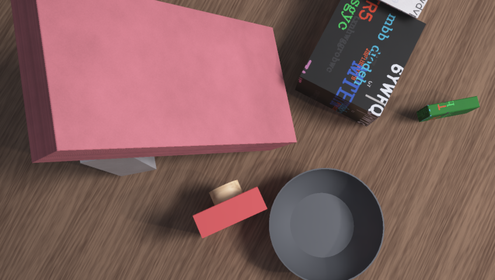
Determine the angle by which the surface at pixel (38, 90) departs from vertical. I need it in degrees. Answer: 47°
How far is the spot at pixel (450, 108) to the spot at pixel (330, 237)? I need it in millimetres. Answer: 173 millimeters
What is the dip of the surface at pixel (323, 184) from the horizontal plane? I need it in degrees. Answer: 47°
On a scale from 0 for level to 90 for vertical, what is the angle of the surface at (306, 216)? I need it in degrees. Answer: 0°
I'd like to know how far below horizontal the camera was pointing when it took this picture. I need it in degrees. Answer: 81°
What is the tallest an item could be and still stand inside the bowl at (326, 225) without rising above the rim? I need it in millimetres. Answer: 31 millimeters
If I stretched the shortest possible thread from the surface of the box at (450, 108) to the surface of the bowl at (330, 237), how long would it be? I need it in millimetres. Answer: 94 millimeters
